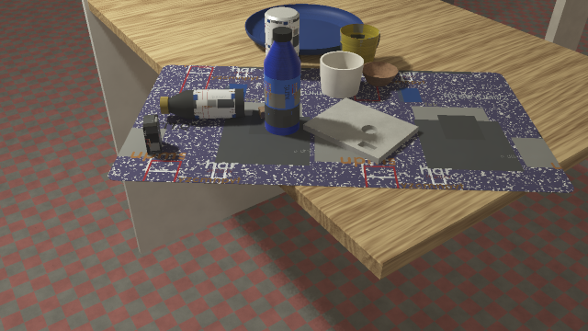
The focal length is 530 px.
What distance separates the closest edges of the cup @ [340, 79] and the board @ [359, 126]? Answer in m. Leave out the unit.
0.014
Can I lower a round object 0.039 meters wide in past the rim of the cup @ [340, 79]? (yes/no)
yes
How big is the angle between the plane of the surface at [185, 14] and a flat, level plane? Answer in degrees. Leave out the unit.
0
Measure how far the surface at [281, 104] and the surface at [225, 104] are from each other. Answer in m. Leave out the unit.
0.105
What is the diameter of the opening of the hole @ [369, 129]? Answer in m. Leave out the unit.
0.026
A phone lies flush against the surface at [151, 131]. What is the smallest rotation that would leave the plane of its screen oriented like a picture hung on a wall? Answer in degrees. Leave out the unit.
1
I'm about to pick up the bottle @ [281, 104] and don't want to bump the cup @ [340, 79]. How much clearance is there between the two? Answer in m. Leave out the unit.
0.102
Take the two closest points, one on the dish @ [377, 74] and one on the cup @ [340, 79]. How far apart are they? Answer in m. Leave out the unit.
0.011
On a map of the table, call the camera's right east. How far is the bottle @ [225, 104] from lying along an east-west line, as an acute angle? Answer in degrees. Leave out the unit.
5
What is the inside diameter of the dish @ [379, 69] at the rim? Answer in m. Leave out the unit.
0.068
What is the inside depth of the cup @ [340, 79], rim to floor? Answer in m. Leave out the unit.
0.056
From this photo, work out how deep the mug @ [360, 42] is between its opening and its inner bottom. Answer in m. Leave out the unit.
0.069
